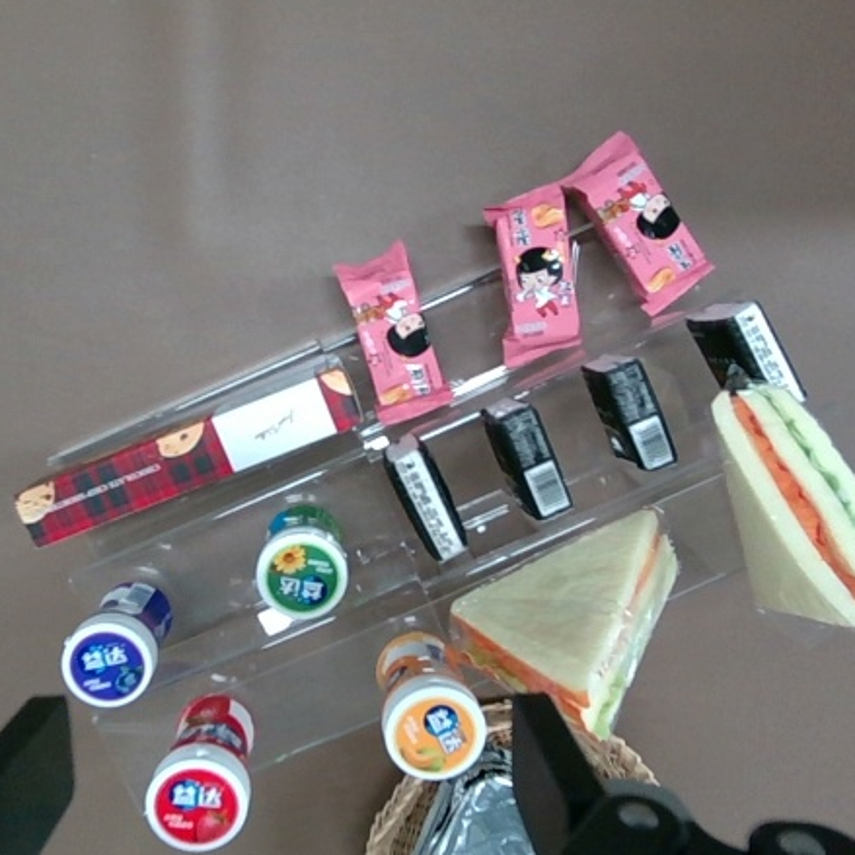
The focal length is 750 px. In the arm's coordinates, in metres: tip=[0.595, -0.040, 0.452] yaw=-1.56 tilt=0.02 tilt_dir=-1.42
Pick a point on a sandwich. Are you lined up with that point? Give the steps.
Sandwich: at (824, 559)
Going straight down, the gripper lands at: (326, 443)
Gap right in the picture ≈ 0.268 m
Gap up in the picture ≈ -0.044 m
Picture right, in the arm's axes = (cos(yaw), sin(yaw)) = (cos(-1.56), sin(-1.56)) = (0.011, -1.000)
Picture up, in the arm's axes = (-sin(yaw), cos(yaw)) = (1.000, 0.011)
Move = gap right × picture right + gap up × picture up = 0.268 × (0.011, -1.000) + (-0.044) × (1.000, 0.011) = (-0.041, -0.268) m
Goal = tip + move = (0.595, -0.040) + (-0.041, -0.268) = (0.554, -0.308) m
Distance to move = √((-0.041)² + (-0.268)²) = 0.271 m
Lined up (within 0.02 m)? 0.271 ≥ 0.02, so no
